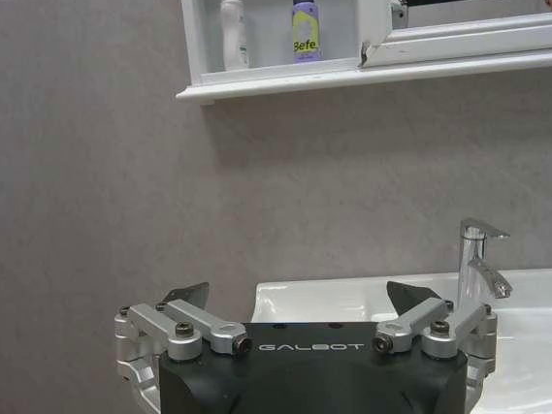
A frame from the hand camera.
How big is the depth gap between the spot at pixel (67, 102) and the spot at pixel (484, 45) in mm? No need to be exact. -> 188
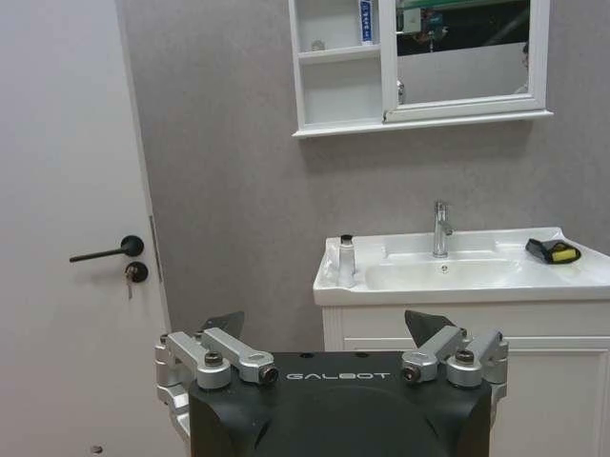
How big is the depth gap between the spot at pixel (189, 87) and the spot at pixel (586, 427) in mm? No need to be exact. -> 388
